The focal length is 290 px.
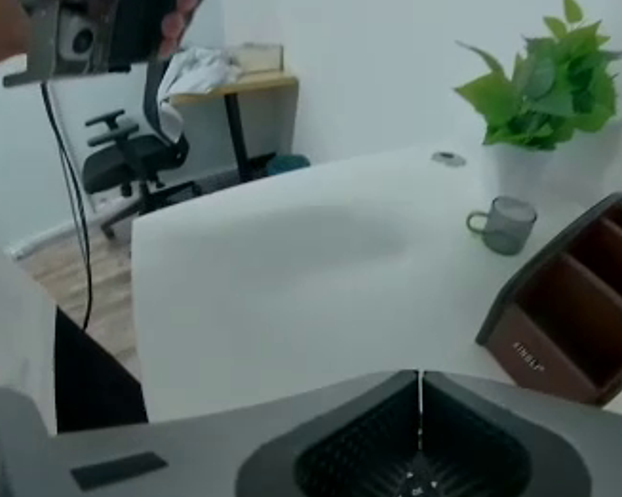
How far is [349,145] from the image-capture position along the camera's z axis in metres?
1.073

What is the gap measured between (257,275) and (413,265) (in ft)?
0.546

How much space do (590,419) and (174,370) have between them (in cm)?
28.1

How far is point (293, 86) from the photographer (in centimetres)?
142.9

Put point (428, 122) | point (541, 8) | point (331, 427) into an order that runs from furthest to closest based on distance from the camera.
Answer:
point (428, 122), point (541, 8), point (331, 427)

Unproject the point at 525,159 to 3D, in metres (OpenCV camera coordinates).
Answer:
(0.268, -0.118, 0.287)

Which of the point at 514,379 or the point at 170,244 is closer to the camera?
the point at 514,379

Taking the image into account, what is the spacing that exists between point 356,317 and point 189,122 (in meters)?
1.846

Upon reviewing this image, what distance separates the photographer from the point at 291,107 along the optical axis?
4.997 ft

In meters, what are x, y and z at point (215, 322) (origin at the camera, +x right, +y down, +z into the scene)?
(-0.090, 0.068, 0.278)

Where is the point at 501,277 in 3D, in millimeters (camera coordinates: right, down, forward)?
(200, 34, 262)

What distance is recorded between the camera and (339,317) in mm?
263

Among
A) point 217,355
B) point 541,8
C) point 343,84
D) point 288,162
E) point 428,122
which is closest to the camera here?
point 217,355

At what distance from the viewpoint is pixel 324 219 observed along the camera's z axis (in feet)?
1.241

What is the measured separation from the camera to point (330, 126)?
1179 mm

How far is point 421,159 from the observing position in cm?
49.3

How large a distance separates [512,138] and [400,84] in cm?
53.5

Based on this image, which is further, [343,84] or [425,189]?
[343,84]

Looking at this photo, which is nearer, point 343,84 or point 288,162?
point 343,84

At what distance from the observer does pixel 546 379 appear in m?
0.144

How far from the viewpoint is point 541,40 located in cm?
25.2

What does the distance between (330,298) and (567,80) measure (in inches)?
15.24

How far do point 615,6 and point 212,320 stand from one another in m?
0.663
